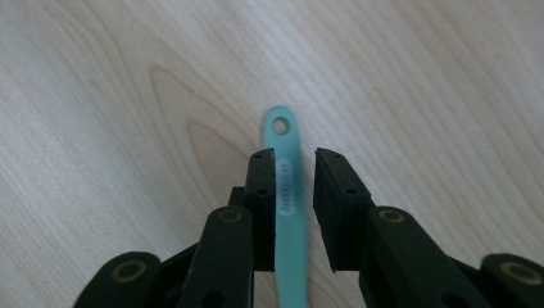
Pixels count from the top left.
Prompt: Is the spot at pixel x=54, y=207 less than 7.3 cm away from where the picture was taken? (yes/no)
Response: No.

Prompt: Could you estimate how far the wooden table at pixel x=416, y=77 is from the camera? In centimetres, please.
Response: Approximately 13.1 cm.

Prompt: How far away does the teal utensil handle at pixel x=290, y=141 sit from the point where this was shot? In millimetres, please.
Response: Approximately 128 mm.

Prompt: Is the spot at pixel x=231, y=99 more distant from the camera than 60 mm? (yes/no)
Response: Yes.

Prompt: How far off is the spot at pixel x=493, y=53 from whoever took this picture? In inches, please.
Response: Approximately 5.2 in.

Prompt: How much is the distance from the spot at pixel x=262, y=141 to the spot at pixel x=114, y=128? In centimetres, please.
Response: Approximately 6.6 cm.

